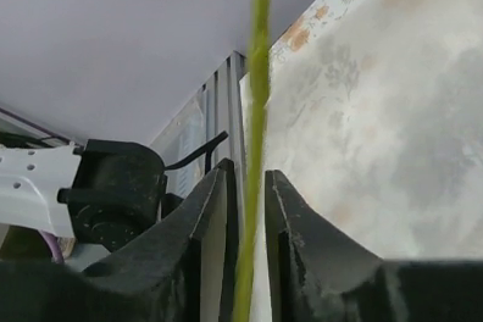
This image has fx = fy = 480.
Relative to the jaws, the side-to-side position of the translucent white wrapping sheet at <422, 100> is 12.6 centimetres to the right.
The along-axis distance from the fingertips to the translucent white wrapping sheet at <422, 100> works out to 14.6 centimetres.
